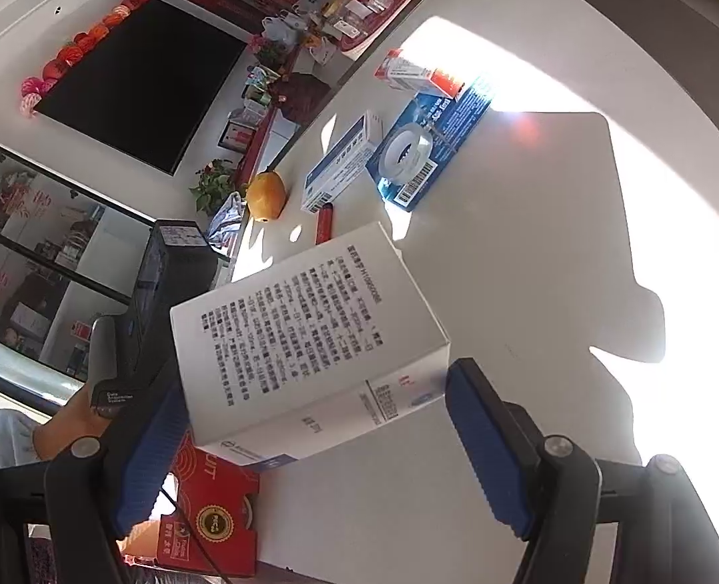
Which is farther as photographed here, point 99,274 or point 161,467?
point 99,274

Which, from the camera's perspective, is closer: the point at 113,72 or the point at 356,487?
the point at 356,487

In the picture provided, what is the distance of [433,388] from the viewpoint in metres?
0.115

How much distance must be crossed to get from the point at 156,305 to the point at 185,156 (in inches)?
103.49

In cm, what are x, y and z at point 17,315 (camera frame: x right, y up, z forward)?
(-148.0, -14.6, 133.2)

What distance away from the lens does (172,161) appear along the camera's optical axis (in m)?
2.288

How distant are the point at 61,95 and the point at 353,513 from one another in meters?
2.810

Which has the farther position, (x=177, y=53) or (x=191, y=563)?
(x=177, y=53)

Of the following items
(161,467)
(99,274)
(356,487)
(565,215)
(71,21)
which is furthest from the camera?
(71,21)

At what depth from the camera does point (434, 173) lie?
31.0cm

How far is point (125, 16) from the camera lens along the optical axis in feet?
7.767

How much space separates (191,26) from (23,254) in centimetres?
259.8

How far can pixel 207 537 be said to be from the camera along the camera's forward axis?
28.5 centimetres

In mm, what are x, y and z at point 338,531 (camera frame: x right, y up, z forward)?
(-11, -169, 253)

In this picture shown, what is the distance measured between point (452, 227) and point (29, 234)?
200.4 cm

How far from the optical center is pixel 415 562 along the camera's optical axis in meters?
0.193

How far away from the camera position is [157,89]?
7.787ft

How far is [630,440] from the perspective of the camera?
0.445ft

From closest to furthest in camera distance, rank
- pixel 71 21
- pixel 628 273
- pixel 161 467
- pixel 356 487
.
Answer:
pixel 161 467 → pixel 628 273 → pixel 356 487 → pixel 71 21

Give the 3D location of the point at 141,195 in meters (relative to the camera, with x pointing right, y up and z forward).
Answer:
(-1.273, 0.550, 2.104)

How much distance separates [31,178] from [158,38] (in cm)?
179.1

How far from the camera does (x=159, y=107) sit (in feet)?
7.658

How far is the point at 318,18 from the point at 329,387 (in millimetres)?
3993
